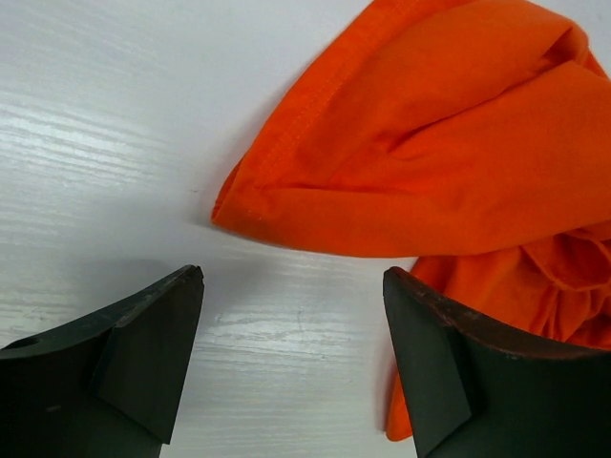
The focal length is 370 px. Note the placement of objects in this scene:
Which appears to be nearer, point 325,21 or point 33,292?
point 33,292

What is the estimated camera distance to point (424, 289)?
117 millimetres

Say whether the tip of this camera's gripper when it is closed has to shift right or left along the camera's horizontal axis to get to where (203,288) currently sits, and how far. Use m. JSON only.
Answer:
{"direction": "left", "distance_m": 0.040}

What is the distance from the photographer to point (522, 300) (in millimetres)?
250

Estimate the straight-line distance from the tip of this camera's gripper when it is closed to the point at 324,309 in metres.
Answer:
0.054

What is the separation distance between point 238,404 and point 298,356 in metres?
0.037

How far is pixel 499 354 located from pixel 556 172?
211 millimetres

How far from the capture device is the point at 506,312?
0.245 metres

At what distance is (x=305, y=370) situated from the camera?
0.636ft

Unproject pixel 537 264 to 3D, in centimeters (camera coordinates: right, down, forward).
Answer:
(14.9, 2.0, 24.1)

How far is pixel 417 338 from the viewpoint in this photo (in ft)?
0.367

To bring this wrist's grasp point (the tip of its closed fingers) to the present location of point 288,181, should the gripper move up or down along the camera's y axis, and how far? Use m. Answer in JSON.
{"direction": "up", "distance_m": 0.042}

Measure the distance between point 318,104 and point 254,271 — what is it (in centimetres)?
8.7

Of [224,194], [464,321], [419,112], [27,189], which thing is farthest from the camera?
[419,112]

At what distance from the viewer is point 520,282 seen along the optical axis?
0.809 feet

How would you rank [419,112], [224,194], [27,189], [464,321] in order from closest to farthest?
1. [464,321]
2. [27,189]
3. [224,194]
4. [419,112]

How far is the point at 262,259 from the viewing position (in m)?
0.179

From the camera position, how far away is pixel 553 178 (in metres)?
0.228

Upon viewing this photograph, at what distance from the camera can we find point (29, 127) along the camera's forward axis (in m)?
0.135

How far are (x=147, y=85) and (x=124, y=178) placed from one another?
0.039 metres

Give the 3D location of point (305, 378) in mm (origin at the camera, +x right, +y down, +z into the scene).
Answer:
(-2, 75, 194)

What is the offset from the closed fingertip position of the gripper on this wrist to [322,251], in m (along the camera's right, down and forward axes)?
(0.013, -0.008, 0.041)

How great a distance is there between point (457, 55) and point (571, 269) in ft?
0.557

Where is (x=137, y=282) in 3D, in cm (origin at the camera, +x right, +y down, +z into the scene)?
(-7.1, 2.0, 15.5)

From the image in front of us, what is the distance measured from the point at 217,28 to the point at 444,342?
155 millimetres

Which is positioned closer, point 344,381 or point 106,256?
point 106,256
